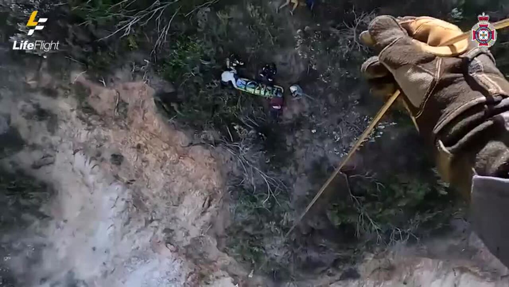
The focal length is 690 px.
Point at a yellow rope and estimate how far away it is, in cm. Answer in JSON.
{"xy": [350, 154], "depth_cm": 472.1}
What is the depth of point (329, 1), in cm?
688.2
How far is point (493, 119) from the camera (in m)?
3.600
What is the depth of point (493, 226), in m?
3.339
